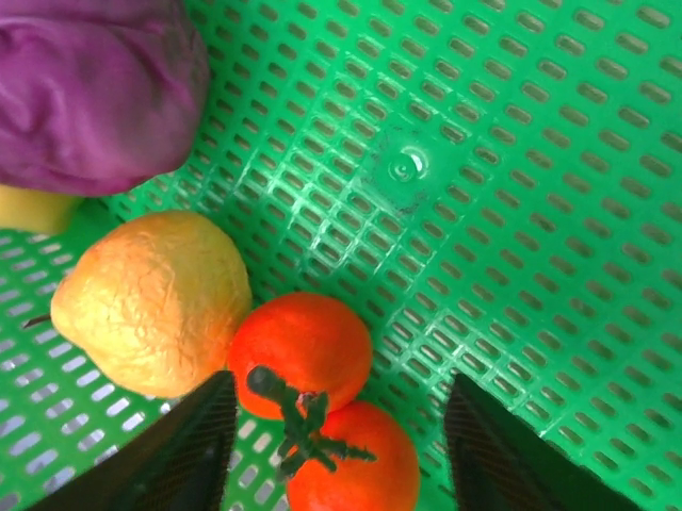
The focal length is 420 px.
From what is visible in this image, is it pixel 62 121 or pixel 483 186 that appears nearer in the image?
pixel 62 121

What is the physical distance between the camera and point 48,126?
95mm

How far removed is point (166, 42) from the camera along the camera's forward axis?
4.24 inches

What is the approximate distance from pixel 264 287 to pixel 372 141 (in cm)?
6.6

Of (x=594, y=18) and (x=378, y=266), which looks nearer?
(x=594, y=18)

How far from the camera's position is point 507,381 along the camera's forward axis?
0.13 meters

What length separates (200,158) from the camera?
15.3 cm

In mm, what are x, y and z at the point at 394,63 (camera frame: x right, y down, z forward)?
(17, -56, 123)

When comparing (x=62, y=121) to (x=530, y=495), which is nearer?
(x=530, y=495)

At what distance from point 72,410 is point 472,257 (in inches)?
5.24

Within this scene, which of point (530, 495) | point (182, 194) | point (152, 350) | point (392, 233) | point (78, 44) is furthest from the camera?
point (182, 194)

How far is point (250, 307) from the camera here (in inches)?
5.60

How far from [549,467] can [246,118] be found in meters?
0.13

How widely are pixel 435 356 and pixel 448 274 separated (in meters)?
0.03

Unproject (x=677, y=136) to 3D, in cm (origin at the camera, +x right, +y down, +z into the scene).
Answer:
(8.4, -2.9, 10.3)

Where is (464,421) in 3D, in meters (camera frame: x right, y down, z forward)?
(0.025, 0.034, 0.085)

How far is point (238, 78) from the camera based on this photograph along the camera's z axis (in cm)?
14.1

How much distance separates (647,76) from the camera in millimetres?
103

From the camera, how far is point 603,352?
0.12 meters

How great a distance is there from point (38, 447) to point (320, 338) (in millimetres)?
88

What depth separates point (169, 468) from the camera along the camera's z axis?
6.6 centimetres

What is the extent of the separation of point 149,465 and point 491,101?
0.379 feet

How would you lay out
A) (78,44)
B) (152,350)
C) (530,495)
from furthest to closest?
1. (152,350)
2. (78,44)
3. (530,495)
